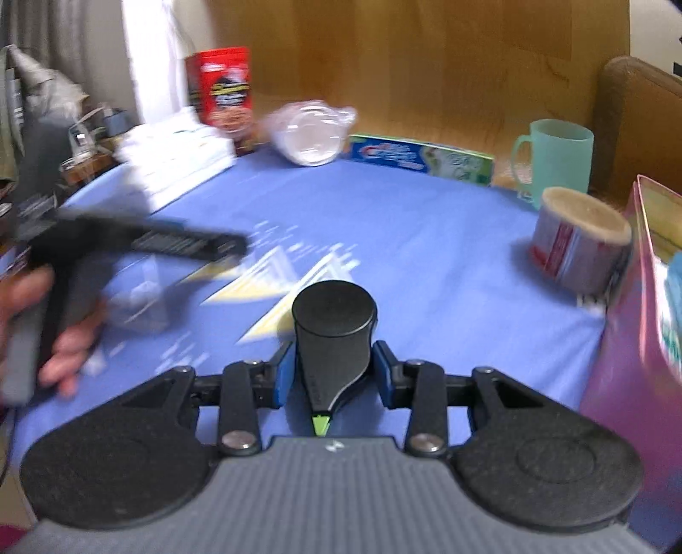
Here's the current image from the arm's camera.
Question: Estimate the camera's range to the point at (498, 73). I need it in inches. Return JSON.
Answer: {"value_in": 12.9}

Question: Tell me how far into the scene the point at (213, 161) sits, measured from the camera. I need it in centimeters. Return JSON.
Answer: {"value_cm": 39.7}

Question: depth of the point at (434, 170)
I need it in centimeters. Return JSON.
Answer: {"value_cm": 38.5}

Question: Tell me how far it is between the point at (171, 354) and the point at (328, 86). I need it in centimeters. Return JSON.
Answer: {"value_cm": 50.2}

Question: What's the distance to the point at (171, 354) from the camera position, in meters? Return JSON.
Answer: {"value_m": 0.174}

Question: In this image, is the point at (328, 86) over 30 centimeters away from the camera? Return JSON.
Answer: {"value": true}

